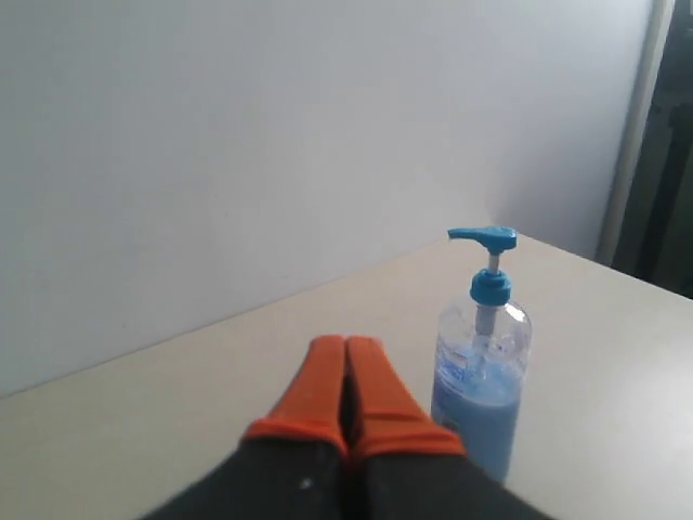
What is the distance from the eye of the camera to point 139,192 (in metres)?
0.625

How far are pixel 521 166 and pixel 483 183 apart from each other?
0.404 feet

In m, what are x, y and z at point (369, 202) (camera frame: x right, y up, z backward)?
(0.041, 0.056, -0.883)

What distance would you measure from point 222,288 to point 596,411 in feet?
1.623

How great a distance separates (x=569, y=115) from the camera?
118.2 centimetres

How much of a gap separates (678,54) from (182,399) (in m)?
1.666

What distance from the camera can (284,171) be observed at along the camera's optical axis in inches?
29.51

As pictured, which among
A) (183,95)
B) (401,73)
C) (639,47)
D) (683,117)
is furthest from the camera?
(683,117)

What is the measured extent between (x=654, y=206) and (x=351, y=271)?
146.2 centimetres

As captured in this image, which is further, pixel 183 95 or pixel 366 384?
pixel 183 95

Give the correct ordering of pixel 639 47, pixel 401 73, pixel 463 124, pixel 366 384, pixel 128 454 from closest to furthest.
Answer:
pixel 366 384
pixel 128 454
pixel 401 73
pixel 463 124
pixel 639 47

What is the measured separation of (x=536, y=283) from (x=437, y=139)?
0.975ft

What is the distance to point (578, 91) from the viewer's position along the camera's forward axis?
117.0cm

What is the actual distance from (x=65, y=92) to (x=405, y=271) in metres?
0.583

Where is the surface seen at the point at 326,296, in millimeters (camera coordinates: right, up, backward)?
(-29, -95, -838)

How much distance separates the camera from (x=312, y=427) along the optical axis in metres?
0.079

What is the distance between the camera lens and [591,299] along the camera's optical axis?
852 mm

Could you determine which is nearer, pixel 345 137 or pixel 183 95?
pixel 183 95

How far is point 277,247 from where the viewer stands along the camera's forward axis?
2.595 ft

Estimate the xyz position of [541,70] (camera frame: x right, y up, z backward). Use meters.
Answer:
(0.386, 0.323, -1.052)

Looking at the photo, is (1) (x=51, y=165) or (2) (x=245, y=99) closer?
(1) (x=51, y=165)

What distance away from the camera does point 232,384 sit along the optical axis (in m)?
0.642

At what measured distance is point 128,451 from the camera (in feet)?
1.780
